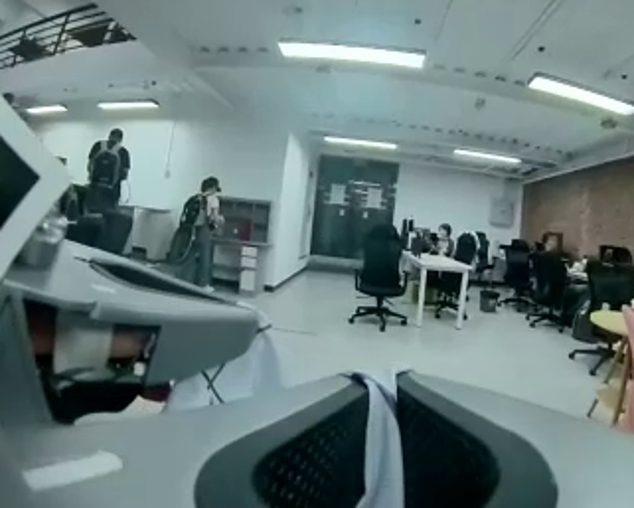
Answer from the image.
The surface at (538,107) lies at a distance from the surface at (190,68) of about 4.06 m.
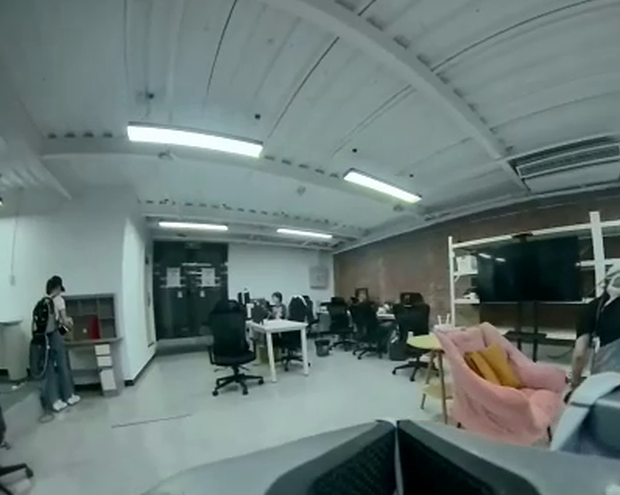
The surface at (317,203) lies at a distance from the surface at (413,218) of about 1.85 m.
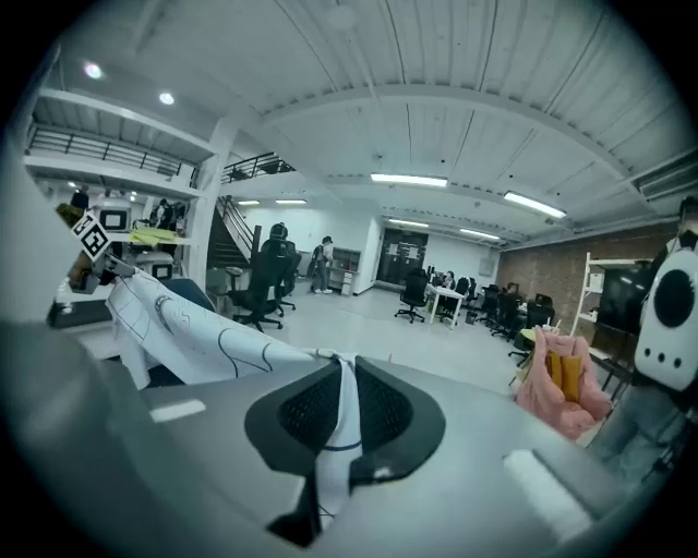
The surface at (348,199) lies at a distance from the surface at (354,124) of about 2.69 m.
